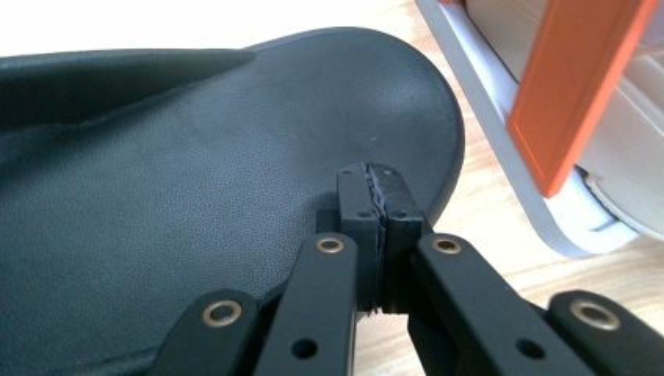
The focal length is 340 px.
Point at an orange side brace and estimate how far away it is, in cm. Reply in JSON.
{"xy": [591, 28], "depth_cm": 11.2}
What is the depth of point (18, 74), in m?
0.094
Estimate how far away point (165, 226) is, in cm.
10.1
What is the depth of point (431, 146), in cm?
14.2
